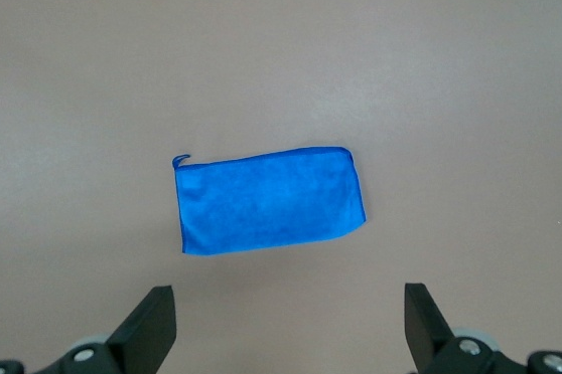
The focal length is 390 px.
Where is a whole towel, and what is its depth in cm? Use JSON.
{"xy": [291, 197], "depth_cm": 61.6}
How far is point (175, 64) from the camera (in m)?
0.634
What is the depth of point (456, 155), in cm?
63.7
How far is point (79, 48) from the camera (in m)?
0.630
